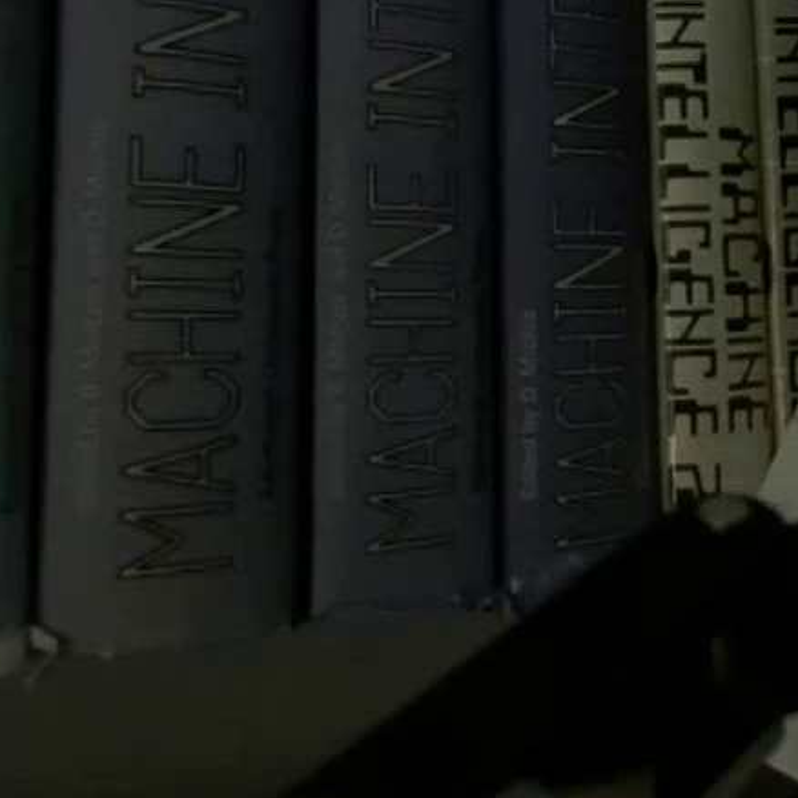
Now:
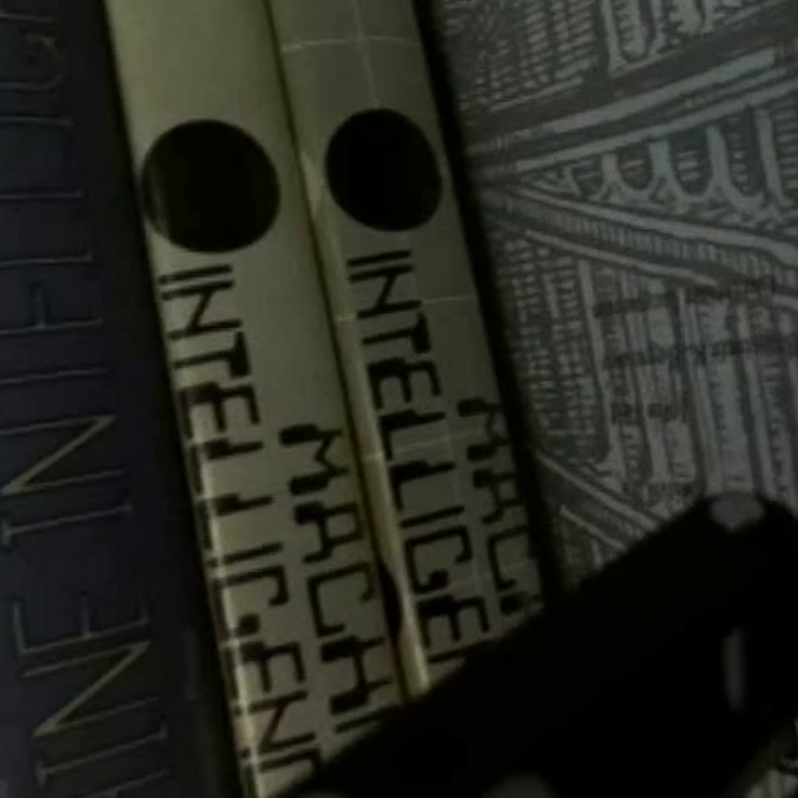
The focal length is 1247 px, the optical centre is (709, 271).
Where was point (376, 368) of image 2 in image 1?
[783, 100]
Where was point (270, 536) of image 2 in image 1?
[704, 199]
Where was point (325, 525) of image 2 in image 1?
[738, 201]
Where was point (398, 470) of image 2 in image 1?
[787, 177]
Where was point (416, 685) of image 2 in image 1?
[773, 328]
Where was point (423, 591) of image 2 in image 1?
[791, 265]
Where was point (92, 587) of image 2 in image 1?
[596, 201]
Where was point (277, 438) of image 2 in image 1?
[717, 132]
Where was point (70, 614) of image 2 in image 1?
[582, 215]
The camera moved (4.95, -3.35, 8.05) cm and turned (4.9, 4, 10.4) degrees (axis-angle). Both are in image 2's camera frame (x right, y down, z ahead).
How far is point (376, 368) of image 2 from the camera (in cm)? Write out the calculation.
In image 1: (783, 100)
Lens distortion: small
Corrected for the turn = (783, 100) rotated by (-4.9, -4, -10.4) degrees = (674, 205)
Parallax in x = 674 − 376 = 298 px
Pixels from centre = 674 − 709 = -35 px
Depth = (focal length × move right − pixels from centre × move ahead) ÷ parallax = (1247 × 4.95 − (-35) × 8.05) ÷ 298 = (6172.65 − (-281.75)) ÷ 298 = 6454.4 ÷ 298 = 21.7 cm
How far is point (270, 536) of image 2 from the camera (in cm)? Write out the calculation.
In image 1: (704, 199)
Lens distortion: small
Corrected for the turn = (704, 199) rotated by (-4.9, -4, -10.4) degrees = (614, 315)
Parallax in x = 614 − 270 = 344 px
Pixels from centre = 614 − 709 = -95 px
Depth = (focal length × move right − pixels from centre × move ahead) ÷ parallax = (1247 × 4.95 − (-95) × 8.05) ÷ 344 = (6172.65 − (-764.75)) ÷ 344 = 6937.4 ÷ 344 = 20.2 cm
